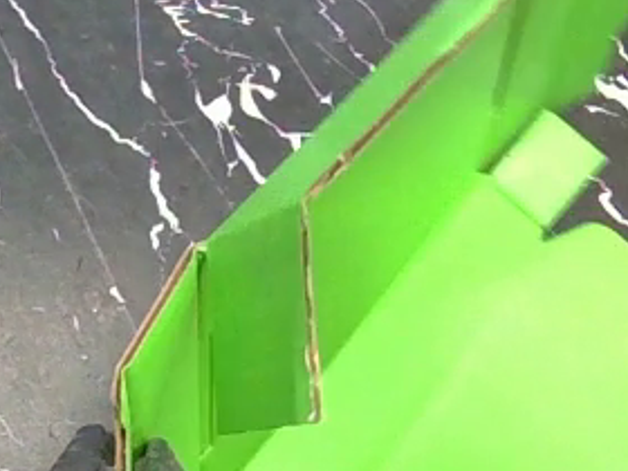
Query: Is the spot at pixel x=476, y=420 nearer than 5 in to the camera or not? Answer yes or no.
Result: No.
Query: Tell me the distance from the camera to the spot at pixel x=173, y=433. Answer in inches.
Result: 5.7 in.
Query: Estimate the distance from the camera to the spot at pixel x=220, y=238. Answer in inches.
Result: 5.5 in.
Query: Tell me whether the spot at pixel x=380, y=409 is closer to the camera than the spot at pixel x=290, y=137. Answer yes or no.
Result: Yes.
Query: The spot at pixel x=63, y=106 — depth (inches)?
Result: 9.4 in.
